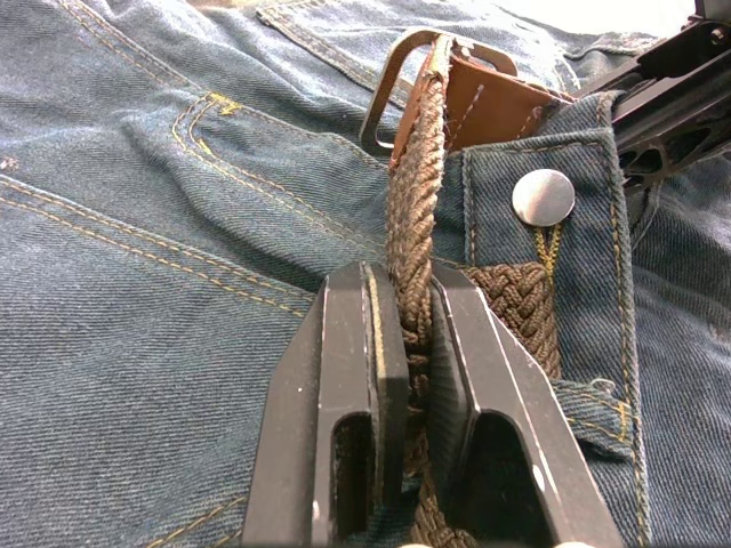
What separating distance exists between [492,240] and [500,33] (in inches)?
7.96

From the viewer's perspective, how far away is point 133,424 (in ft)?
0.335

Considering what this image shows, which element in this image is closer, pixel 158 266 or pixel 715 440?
pixel 715 440

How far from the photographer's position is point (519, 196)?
0.375 ft

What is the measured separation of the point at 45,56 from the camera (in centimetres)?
19.9

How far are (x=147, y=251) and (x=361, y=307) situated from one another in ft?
0.304

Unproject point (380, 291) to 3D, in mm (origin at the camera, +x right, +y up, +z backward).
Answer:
(3, -3, -74)

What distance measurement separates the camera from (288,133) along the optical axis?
17.6cm

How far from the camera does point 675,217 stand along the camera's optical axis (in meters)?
0.148

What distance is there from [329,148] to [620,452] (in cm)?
12.7

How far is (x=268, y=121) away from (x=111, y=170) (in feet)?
0.201

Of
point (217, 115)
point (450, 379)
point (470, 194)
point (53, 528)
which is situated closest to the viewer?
point (450, 379)

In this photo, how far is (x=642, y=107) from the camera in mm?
120

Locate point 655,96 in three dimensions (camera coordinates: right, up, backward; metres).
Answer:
(0.079, 0.048, -0.119)

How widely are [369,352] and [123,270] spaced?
0.321 feet

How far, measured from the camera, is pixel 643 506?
8.4cm

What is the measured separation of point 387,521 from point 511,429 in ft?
0.133

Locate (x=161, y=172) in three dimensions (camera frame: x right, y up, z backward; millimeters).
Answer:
(-71, 35, -158)

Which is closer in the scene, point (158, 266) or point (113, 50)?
point (158, 266)

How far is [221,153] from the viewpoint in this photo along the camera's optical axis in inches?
6.45

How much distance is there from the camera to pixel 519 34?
0.266 m

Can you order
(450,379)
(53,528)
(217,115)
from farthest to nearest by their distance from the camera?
(217,115), (53,528), (450,379)

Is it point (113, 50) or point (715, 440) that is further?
point (113, 50)
